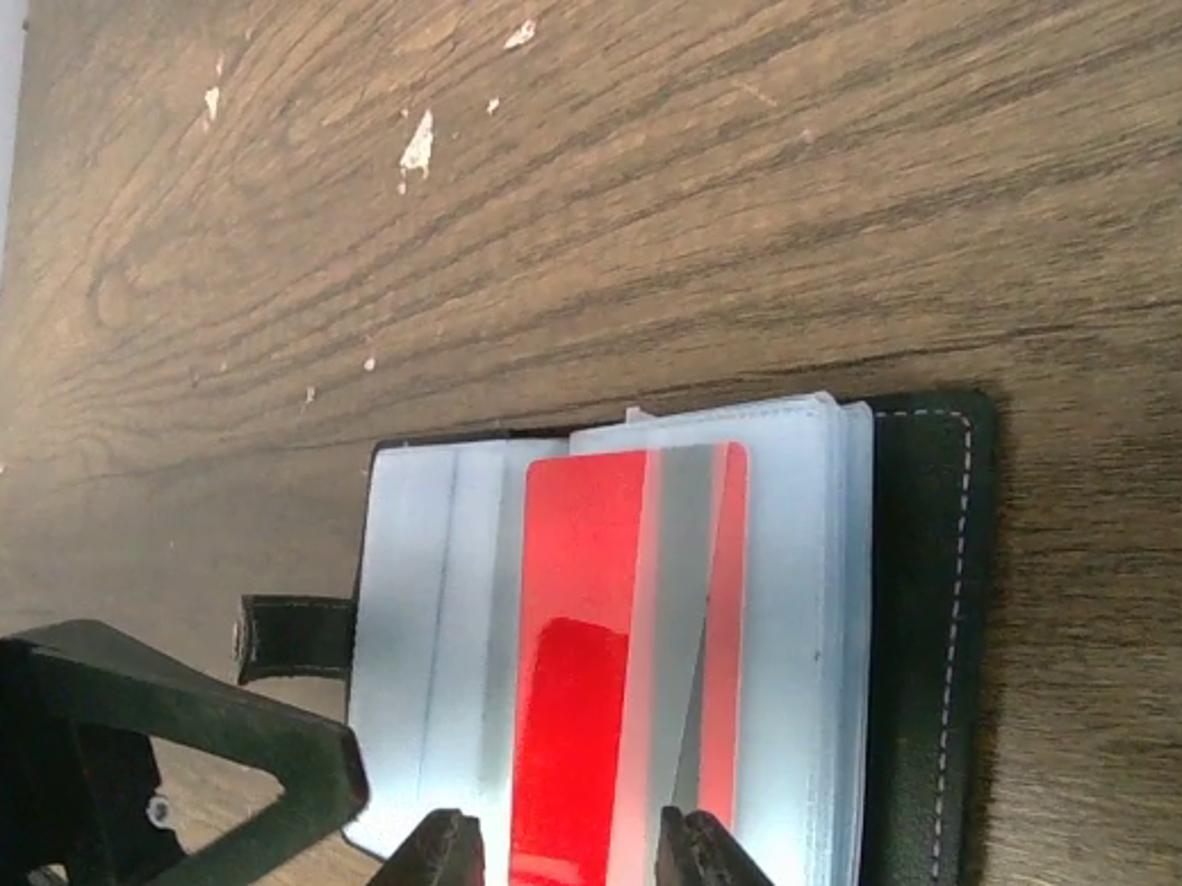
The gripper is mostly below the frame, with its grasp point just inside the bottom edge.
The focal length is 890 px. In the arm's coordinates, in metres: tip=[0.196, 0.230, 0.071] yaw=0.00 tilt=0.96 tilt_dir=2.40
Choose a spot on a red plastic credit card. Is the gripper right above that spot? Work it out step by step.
Red plastic credit card: at (620, 684)
Going straight down, the gripper lands at: (806, 823)
Error right in the picture ≈ -0.034 m
Error up in the picture ≈ 0.020 m
Picture right, in the arm's axes = (cos(yaw), sin(yaw)) = (cos(0.00), sin(0.00)) = (1.000, 0.000)
Picture up, in the arm's axes = (-sin(yaw), cos(yaw)) = (0.000, 1.000)
Move = error right * picture right + error up * picture up = -0.034 * (1.000, 0.000) + 0.020 * (0.000, 1.000) = (-0.034, 0.020) m
Target = tip + move = (0.196, 0.230) + (-0.034, 0.020) = (0.162, 0.250) m
Length of the move = sqrt((-0.034)^2 + 0.020^2) = 0.039 m
Lined up (within 0.02 m)? 0.039 >= 0.02, so no
